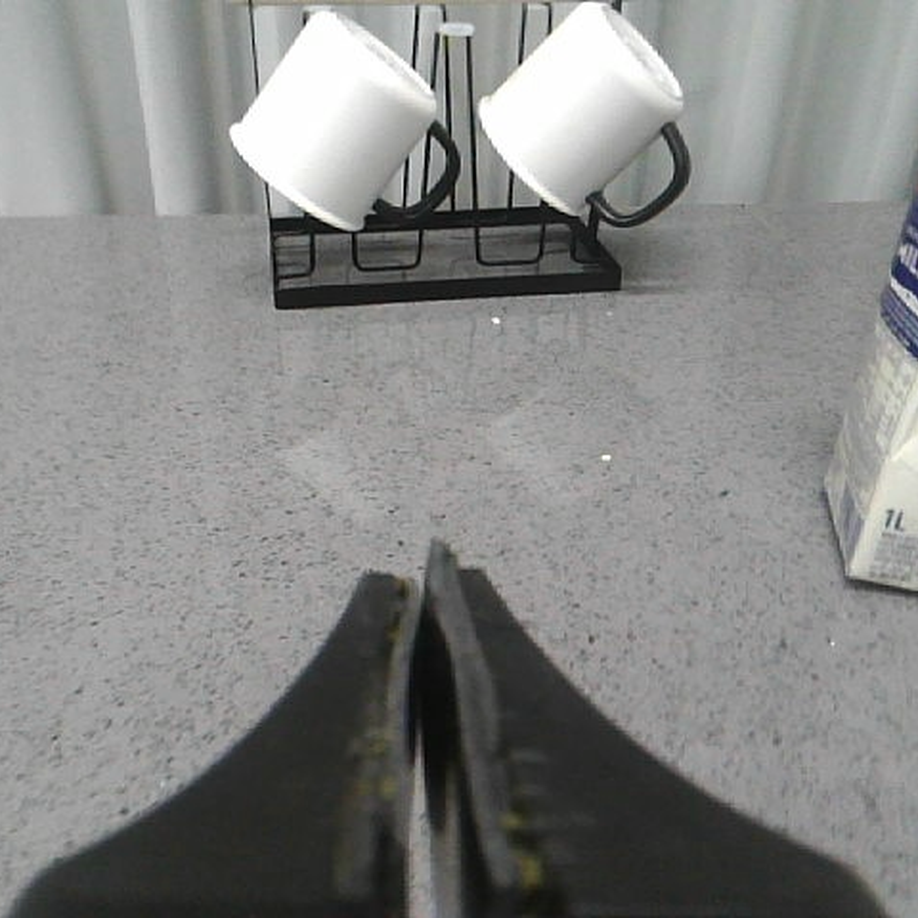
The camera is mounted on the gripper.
| the cup at pixel 341,113 camera distance | 49.4 centimetres |
| breadth of the cup at pixel 341,113 | 12.2 centimetres |
